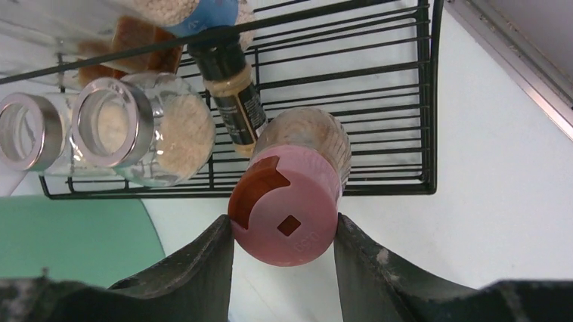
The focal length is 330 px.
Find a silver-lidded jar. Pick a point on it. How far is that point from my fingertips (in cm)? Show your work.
Where the fingertips would meet: pixel (285, 220), depth ~ 14.9 cm
Silver-lidded jar: pixel (35, 145), depth ~ 27.1 cm
Ahead = object depth - fingertip depth = 27.1 - 14.9 = 12.2 cm
Right of the fingertips ~ -21.1 cm
Down from the fingertips ~ -4.9 cm
Straight-line distance = sqrt(ahead**2 + right**2 + down**2) = sqrt(12.2**2 + (-21.1)**2 + (-4.9)**2) = 24.9 cm
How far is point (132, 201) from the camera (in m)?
0.528
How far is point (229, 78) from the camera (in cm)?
24.8
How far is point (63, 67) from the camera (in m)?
0.258
